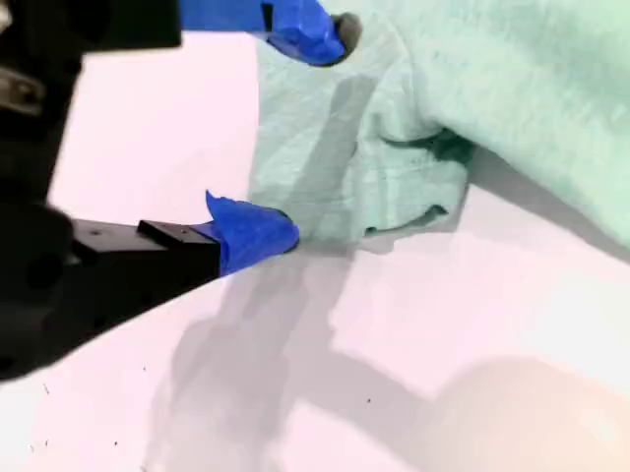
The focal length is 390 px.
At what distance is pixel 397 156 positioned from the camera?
0.134 meters

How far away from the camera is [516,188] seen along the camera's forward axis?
0.137m

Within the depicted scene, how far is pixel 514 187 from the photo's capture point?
0.449ft

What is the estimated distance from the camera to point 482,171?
14.2 centimetres

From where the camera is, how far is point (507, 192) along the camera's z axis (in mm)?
137

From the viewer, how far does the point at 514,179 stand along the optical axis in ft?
0.451

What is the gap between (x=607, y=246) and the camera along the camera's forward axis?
0.402 feet
